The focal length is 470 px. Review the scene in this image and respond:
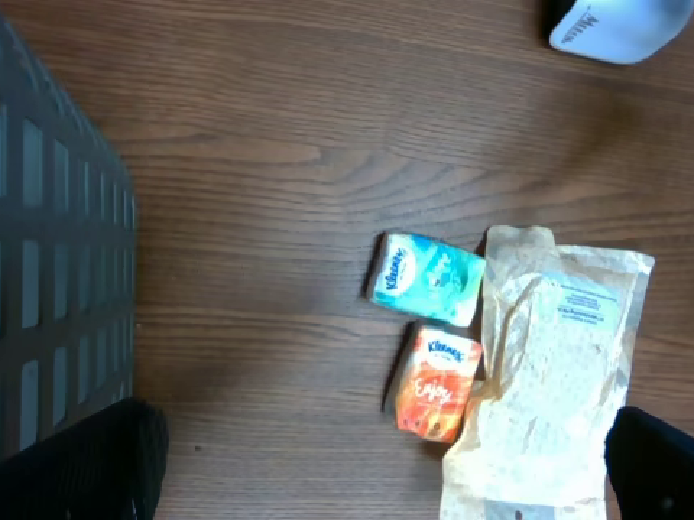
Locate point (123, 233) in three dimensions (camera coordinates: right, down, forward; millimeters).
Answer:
(-128, -15, 280)

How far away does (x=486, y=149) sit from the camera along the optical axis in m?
0.360

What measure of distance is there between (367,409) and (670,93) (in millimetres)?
368

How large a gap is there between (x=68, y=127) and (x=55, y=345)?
8.1 centimetres

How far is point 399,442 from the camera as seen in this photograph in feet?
1.155

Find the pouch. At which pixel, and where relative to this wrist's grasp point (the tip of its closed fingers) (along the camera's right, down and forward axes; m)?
(547, 383), offset (0.138, 0.055, 0.233)

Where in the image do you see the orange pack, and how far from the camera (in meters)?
(441, 383), 0.329 meters

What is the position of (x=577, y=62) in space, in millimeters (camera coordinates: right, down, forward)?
(190, -162, 371)

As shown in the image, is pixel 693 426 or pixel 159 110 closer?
pixel 159 110

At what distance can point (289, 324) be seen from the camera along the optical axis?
1.121ft

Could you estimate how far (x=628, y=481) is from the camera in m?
0.084

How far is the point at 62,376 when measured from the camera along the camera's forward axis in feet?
0.589

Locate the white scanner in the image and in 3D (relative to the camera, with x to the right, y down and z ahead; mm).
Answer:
(620, 23), at (198, -171, 322)

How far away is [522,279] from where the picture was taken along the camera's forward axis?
0.328 m

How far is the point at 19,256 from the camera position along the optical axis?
143mm

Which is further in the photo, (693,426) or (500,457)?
(693,426)

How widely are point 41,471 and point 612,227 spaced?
1.338 feet

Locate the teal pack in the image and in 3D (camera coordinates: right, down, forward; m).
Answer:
(427, 276), at (0.056, 0.012, 0.324)

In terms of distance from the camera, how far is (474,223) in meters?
0.359

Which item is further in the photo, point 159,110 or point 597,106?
point 597,106

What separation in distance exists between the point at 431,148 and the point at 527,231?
0.097m
